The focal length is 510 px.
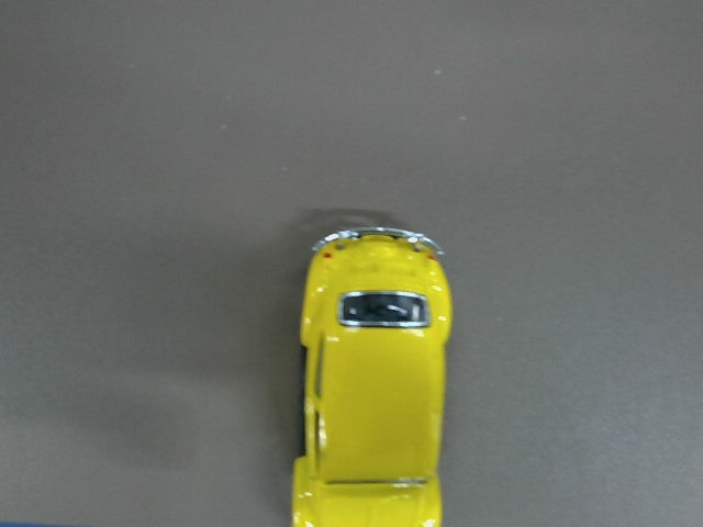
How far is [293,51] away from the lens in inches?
6.62

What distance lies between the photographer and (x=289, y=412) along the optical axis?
0.576ft

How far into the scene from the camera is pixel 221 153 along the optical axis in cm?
16.9

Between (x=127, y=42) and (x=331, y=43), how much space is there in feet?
0.216

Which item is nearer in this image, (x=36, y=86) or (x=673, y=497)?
(x=36, y=86)

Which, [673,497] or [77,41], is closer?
[77,41]

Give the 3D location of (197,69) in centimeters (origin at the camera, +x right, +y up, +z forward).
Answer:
(-5.1, 6.3, 16.6)

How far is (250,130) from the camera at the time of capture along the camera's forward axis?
0.169 metres

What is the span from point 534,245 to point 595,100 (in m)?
0.055

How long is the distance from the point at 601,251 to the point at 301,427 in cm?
12.3

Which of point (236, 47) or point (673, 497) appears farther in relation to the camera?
point (673, 497)

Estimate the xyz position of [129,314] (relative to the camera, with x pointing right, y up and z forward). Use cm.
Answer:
(-7.5, -1.8, 17.0)

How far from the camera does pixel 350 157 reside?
172 mm

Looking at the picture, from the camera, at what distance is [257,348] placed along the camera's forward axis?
0.173 m

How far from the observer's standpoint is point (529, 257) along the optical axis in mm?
179

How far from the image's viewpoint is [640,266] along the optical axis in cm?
18.2

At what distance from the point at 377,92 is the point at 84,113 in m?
0.096

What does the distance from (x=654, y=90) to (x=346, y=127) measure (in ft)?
0.360

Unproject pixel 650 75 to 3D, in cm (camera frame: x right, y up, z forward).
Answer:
(10.5, 6.6, 17.8)

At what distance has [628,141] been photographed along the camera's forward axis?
0.179m

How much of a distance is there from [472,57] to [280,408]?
0.137 m
